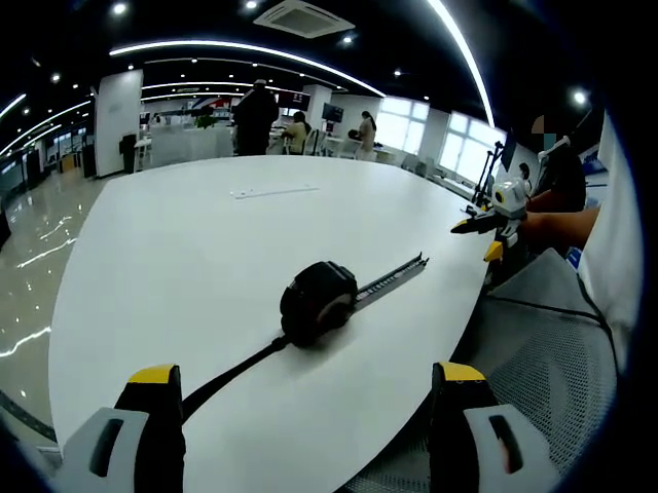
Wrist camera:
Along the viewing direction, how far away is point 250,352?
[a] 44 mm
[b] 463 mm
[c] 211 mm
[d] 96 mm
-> [c] 211 mm
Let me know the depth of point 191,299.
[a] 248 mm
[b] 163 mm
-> [a] 248 mm
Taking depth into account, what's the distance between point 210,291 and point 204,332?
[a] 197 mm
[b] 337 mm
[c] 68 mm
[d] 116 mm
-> [c] 68 mm
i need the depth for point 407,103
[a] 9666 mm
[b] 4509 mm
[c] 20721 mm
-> [b] 4509 mm
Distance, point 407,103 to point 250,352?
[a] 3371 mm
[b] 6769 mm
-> [b] 6769 mm
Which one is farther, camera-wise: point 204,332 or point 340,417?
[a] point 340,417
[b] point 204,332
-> [b] point 204,332
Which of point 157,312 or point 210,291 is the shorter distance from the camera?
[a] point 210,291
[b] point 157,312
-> [b] point 157,312
